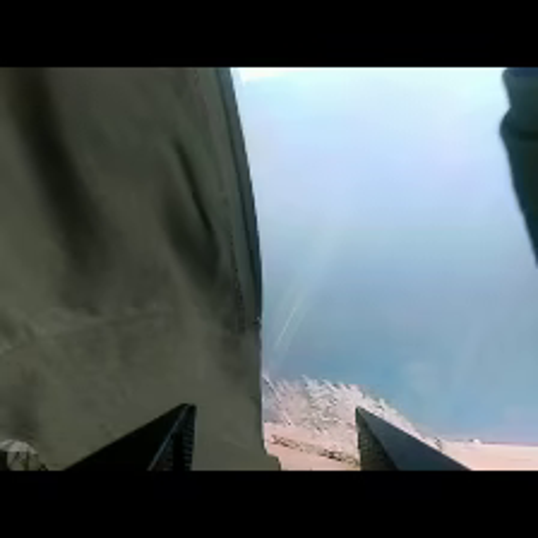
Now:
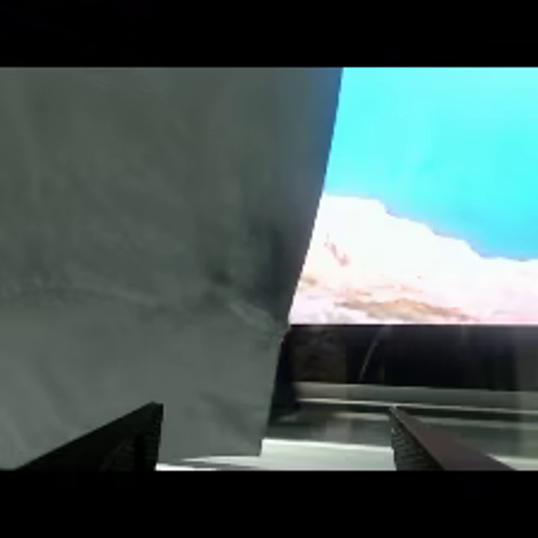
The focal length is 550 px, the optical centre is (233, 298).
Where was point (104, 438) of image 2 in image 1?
on the gripper
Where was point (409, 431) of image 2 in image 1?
on the gripper
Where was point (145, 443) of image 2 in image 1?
on the gripper
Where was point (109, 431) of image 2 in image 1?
on the gripper
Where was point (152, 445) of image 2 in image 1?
on the gripper
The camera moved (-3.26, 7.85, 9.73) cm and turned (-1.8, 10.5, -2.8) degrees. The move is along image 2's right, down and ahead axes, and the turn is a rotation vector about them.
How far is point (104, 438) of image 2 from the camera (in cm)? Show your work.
Same point in image 1: it moves with the camera, so can't triangulate
Estimated depth ≈ 13.0 cm
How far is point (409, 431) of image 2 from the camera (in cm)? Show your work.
Same point in image 1: it moves with the camera, so can't triangulate
Estimated depth ≈ 14.4 cm
